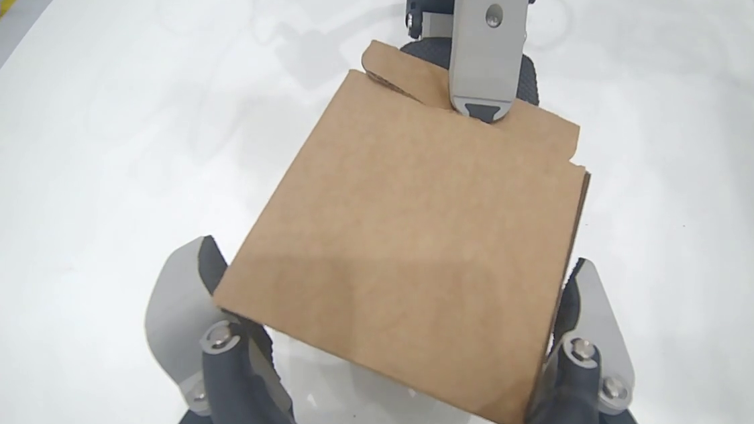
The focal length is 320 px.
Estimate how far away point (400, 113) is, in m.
0.10
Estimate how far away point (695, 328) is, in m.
0.17
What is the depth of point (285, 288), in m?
0.09
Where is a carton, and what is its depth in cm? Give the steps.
Pixel: (410, 246)
Edges: (287, 170), (561, 283)
Size in the image = sqrt((561 - 287)**2 + (283 - 170)**2) = 296 px
Actual size ~ 8.7 cm
Depth = focal length * actual size / size in the image = 320 * 8.7 / 296 = 9.4 cm
